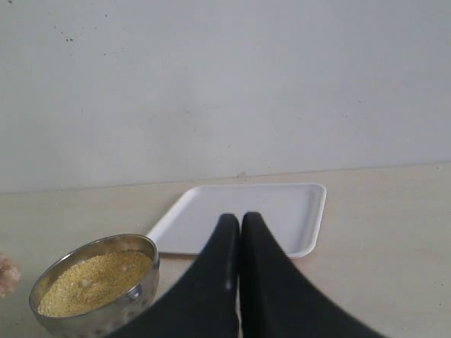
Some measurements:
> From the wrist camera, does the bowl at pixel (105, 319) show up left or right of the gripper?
It's left for the bowl at pixel (105, 319).
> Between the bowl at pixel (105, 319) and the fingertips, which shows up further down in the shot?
In the shot, the bowl at pixel (105, 319) appears further down.
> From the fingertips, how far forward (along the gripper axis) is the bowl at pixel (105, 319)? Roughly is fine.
The bowl at pixel (105, 319): 19 cm.
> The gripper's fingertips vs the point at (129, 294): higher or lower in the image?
The gripper's fingertips are higher in the image.
